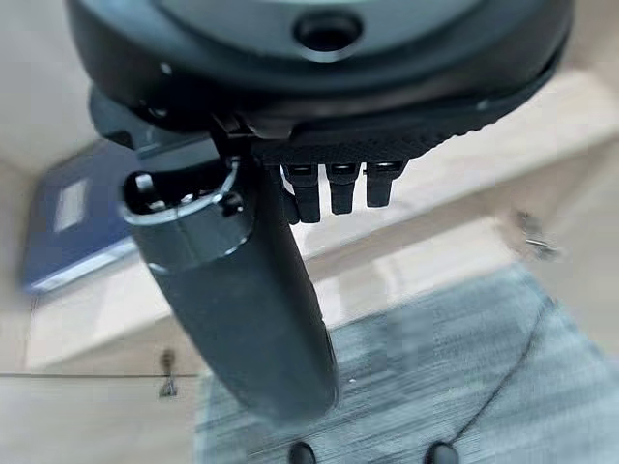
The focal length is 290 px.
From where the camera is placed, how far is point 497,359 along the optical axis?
0.62 meters

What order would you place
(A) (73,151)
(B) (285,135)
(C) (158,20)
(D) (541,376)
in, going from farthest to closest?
1. (D) (541,376)
2. (A) (73,151)
3. (B) (285,135)
4. (C) (158,20)

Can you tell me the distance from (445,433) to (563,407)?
22.5 cm

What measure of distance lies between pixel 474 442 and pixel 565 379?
21.7 cm

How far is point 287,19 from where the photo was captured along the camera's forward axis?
4.1 cm

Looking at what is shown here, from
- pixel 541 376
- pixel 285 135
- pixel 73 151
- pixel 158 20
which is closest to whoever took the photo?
pixel 158 20

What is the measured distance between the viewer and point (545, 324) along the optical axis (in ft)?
2.04

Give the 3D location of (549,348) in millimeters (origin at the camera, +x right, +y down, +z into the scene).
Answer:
(492, 216, 602)

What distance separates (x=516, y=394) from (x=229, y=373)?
0.73 meters

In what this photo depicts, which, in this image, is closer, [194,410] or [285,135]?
[285,135]

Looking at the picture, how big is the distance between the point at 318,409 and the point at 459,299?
69.0cm

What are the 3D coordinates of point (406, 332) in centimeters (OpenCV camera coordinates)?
(22.6, 20.7, 68.3)

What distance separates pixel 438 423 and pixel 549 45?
0.73m

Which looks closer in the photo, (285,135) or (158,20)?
(158,20)

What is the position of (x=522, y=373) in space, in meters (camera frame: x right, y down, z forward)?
(0.434, 0.266, 0.599)

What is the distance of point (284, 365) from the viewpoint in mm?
71

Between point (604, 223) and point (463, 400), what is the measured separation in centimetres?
44.7

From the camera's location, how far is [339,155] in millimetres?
70

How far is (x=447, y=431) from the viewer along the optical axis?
59.6 centimetres

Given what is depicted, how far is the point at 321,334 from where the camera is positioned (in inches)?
3.19

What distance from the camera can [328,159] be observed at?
2.86 inches

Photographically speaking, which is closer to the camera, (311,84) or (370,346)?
(311,84)

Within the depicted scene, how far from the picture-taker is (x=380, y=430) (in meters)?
0.63
